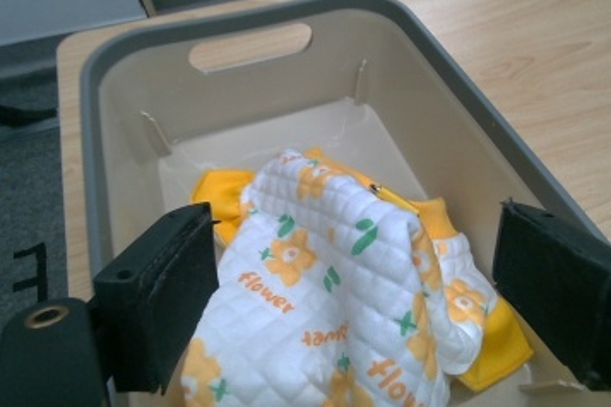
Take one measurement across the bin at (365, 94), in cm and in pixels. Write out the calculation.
Actual span ≈ 20.6 cm
Opposite edges: (83, 130), (519, 139)
Apparent span = sqrt((519 - 83)^2 + (139 - 130)^2) = 436 px
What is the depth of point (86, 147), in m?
0.167
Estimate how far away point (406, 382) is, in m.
0.121
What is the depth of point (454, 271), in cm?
20.2
